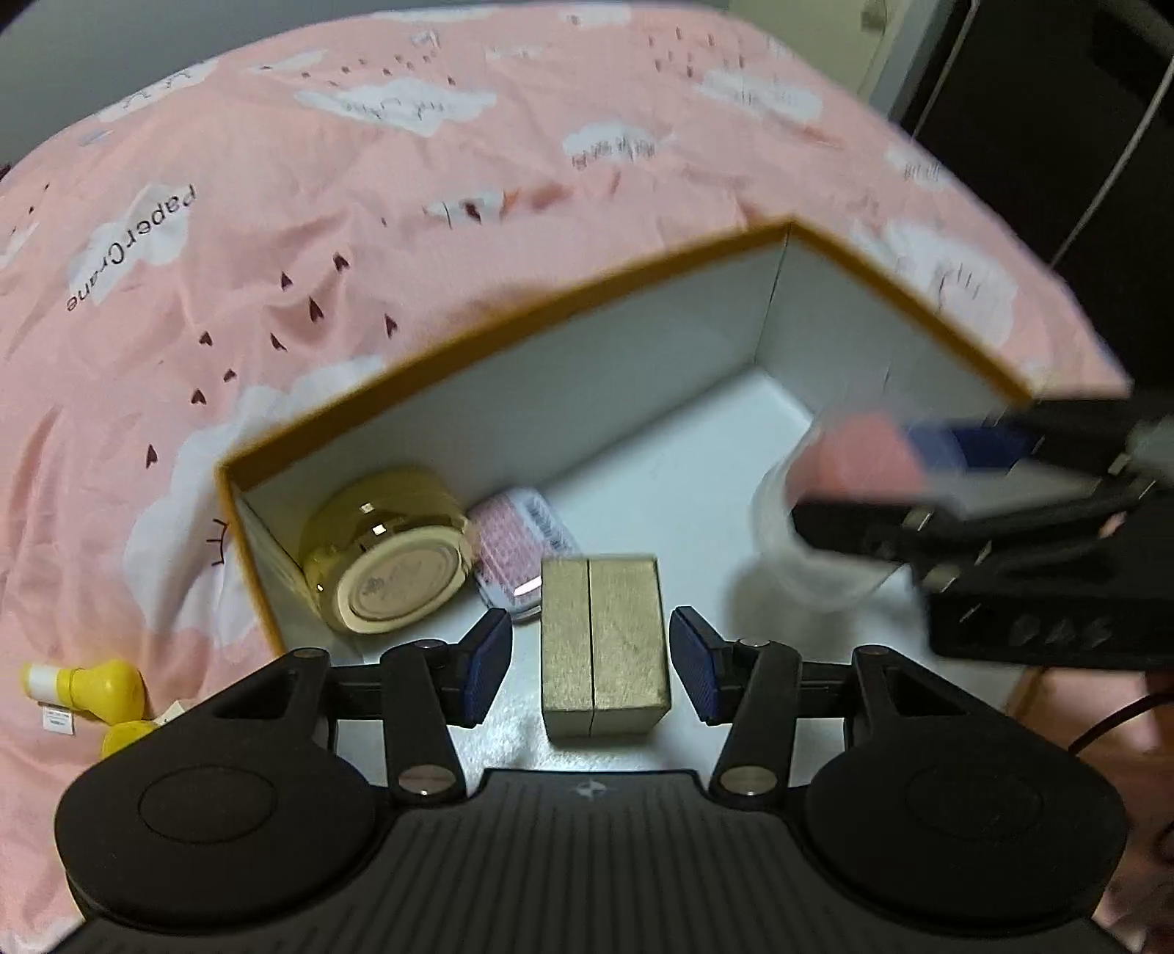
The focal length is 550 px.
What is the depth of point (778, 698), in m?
0.08
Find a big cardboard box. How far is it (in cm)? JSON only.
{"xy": [513, 330], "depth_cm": 20.4}
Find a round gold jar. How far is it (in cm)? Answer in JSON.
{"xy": [388, 551], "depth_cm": 19.9}
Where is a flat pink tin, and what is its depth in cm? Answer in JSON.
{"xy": [523, 547], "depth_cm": 25.1}
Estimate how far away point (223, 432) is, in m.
0.24
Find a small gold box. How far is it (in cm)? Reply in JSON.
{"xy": [602, 646], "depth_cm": 14.9}
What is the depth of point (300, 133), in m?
0.38
